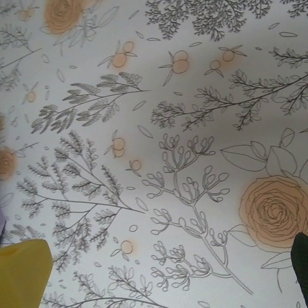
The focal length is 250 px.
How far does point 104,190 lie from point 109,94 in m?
0.069

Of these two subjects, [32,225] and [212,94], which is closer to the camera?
[212,94]

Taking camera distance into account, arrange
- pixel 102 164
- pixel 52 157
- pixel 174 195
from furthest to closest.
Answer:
pixel 52 157 > pixel 102 164 > pixel 174 195

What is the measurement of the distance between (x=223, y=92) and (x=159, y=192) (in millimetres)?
73

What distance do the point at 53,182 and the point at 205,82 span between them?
0.137 metres

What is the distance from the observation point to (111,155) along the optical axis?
17.8 cm

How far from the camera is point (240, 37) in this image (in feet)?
0.470

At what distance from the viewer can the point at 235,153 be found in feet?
0.461

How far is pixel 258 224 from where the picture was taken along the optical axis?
0.435 feet

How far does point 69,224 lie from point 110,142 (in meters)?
0.070

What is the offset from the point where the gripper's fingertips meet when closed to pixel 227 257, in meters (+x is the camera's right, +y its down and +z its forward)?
(0.034, 0.023, 0.046)

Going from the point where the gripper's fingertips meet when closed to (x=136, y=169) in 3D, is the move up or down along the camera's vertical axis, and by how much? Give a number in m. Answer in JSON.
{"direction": "up", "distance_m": 0.025}

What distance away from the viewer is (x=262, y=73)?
0.137 metres

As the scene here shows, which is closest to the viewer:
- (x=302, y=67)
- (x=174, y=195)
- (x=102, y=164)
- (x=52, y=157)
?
(x=302, y=67)

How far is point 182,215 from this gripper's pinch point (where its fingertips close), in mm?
60

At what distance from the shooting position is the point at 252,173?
0.445 ft

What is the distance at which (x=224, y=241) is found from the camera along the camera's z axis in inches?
5.52

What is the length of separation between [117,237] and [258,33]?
0.155 m

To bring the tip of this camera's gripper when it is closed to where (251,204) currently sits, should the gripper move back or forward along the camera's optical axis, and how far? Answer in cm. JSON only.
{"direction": "forward", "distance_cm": 4.2}

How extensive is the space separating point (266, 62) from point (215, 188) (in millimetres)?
77

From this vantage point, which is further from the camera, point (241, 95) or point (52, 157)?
point (52, 157)

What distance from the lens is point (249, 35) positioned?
0.463 feet

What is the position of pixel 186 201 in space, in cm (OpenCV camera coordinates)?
(2.0, 2.9, 15.2)

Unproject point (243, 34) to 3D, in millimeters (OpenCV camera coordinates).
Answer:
(52, -70, 143)

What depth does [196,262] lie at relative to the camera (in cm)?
14.7

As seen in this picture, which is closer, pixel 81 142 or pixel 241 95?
pixel 241 95

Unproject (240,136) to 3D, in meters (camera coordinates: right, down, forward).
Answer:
(0.050, -0.010, 0.140)
